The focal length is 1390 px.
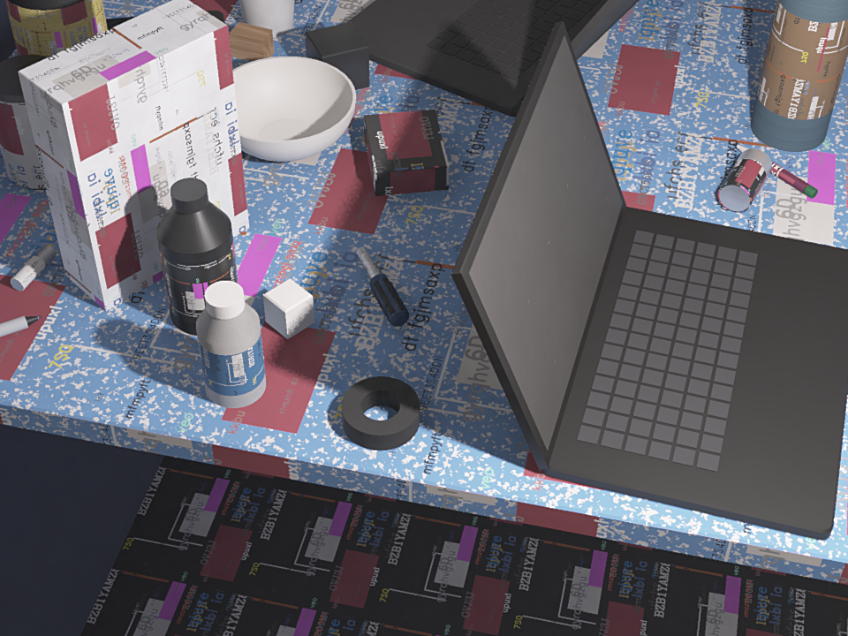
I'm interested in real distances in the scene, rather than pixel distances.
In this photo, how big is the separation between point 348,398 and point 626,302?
0.266m

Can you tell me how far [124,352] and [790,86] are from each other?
675mm

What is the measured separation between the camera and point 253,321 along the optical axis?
1099 mm

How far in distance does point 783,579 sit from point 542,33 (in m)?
1.042

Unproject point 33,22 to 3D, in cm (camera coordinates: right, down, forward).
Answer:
(-36.1, -27.3, 128.7)

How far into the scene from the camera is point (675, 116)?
1429 millimetres

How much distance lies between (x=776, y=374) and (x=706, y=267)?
0.447 feet

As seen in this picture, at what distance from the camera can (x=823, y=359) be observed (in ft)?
3.836

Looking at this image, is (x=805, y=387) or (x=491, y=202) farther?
(x=805, y=387)

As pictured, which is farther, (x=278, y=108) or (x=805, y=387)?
(x=278, y=108)

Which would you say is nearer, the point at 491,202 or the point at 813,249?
the point at 491,202

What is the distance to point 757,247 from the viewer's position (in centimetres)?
126.8

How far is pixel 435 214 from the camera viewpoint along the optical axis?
1316mm

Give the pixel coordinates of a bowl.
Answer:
(291, 107)

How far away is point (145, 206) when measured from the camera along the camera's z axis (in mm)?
1185

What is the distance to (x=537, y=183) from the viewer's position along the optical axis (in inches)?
43.64

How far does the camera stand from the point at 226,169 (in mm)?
1233

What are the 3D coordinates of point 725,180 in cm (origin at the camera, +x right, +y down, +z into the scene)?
(28.5, -13.0, 131.5)
